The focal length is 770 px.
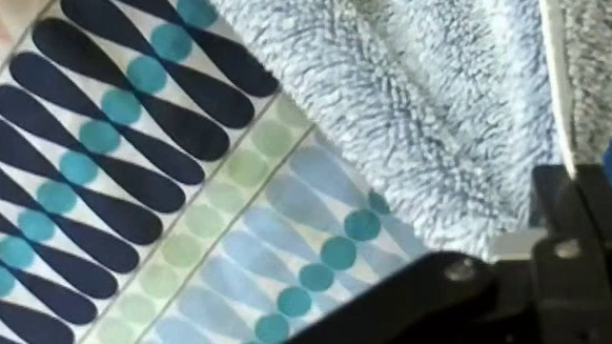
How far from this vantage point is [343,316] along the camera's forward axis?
0.112 meters

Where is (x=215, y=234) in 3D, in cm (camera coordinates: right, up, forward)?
(-4.2, -2.9, 38.1)

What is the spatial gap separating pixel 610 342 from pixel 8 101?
12.97 inches

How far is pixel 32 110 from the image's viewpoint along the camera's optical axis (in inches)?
14.62

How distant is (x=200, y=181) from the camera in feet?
1.225

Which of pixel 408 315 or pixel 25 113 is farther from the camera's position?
pixel 25 113

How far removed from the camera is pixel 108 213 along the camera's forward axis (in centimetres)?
38.6

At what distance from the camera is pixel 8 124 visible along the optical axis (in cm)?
37.5

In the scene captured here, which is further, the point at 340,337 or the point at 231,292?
the point at 231,292

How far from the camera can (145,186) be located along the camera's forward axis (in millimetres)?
378

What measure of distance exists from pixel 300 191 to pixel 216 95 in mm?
59

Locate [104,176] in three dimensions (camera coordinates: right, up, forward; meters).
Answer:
(-0.091, -0.001, 0.379)

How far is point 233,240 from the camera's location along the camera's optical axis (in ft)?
1.250

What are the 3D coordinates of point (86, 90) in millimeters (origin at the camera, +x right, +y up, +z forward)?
(-96, 37, 365)

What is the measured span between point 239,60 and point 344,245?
101 millimetres

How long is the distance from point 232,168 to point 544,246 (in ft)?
0.831

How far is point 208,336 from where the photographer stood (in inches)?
15.78

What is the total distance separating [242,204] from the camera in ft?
1.227

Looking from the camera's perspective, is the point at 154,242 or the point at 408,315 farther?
the point at 154,242

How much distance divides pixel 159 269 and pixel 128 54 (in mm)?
106
